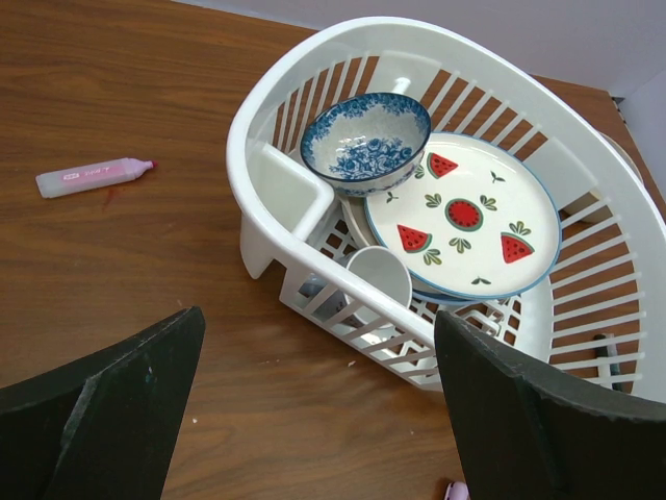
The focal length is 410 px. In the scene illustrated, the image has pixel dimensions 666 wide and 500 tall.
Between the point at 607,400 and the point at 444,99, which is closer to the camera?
the point at 607,400

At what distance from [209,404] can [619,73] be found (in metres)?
0.91

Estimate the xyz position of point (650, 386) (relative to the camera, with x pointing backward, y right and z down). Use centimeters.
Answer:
(-32.5, 25.2, 10.8)

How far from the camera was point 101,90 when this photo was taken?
1.412 feet

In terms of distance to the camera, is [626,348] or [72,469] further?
[626,348]

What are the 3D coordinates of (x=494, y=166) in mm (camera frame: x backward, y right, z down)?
(-455, 175, -98)

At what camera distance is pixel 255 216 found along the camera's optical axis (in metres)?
0.25

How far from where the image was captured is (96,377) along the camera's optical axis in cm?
8.3

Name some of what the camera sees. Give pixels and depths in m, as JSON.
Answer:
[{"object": "lilac-pink pen", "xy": [94, 177], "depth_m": 0.376}, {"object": "white cup", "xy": [380, 273], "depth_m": 0.347}]

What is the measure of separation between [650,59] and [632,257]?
573 millimetres

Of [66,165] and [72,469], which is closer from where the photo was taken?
[72,469]

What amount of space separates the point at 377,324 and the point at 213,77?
37.3 centimetres

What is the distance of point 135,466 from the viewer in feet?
0.32

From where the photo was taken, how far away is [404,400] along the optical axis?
40.3 centimetres

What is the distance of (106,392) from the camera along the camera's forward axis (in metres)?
0.08

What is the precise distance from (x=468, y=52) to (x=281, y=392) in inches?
15.12

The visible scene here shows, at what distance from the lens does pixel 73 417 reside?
7.4 centimetres

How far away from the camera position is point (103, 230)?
372 mm
